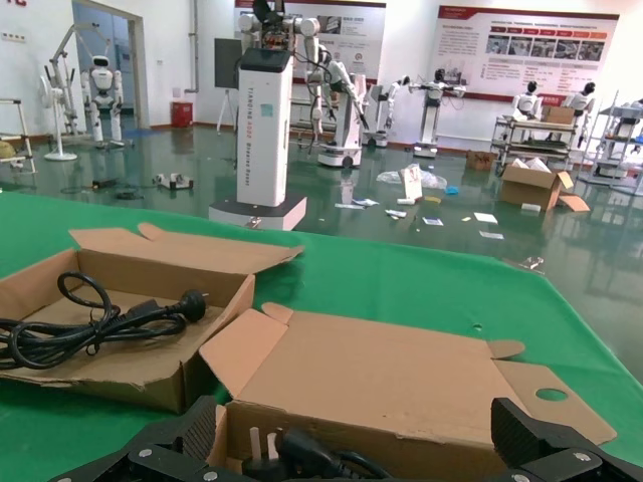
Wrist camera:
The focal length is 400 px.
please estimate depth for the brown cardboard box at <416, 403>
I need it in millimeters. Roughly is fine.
329
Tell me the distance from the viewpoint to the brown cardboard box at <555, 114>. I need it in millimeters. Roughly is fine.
5696
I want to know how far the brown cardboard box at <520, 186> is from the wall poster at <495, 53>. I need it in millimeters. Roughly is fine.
2839
